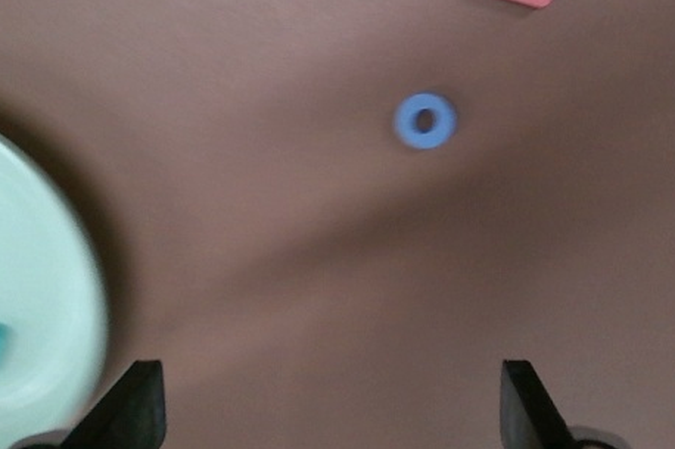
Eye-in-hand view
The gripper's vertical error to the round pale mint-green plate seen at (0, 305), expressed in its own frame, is 2 centimetres down.
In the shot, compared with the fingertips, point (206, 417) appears lower.
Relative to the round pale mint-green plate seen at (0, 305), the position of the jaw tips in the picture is lower.
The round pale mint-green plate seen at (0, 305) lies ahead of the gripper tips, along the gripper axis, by 11 centimetres.
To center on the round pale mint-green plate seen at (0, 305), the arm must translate left.
